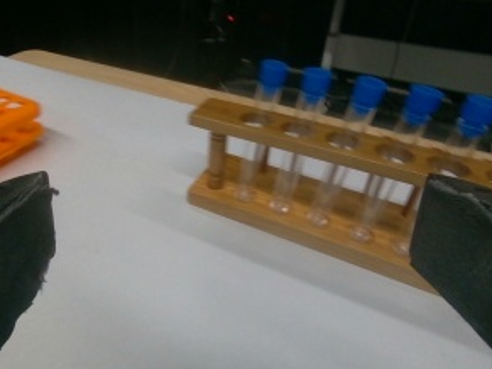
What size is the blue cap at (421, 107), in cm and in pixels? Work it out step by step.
True span ~ 2.1 cm
Endpoints: (416, 124), (428, 87)
Span in the image = sqrt((428 - 416)**2 + (124 - 87)**2) = 39 px
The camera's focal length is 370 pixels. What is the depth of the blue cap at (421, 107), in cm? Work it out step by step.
Distance from the camera = focal length * true span / span in the image = 370 * 2.1 / 39 = 19.9 cm
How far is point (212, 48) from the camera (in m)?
1.882
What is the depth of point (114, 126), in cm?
42.4
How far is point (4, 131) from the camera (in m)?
0.337
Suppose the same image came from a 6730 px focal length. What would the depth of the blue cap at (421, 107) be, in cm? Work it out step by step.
Distance from the camera = focal length * true span / span in the image = 6730 * 2.1 / 39 = 362.4 cm
